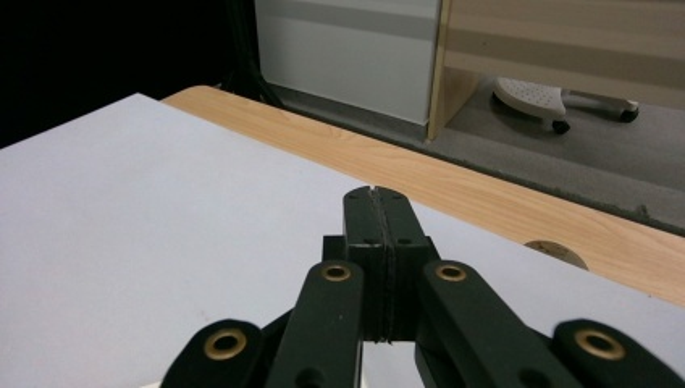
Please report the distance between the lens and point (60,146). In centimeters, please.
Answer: Roughly 40.2 centimeters from the viewpoint.
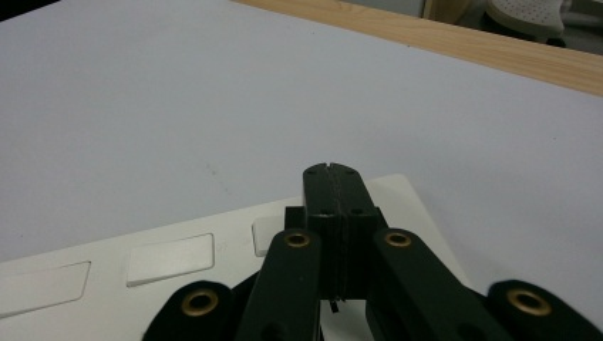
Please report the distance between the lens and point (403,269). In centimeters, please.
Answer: Roughly 6.1 centimeters from the viewpoint.
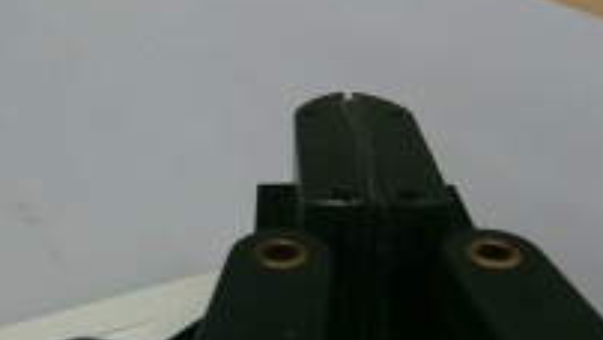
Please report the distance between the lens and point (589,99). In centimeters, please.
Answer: Roughly 20.6 centimeters from the viewpoint.
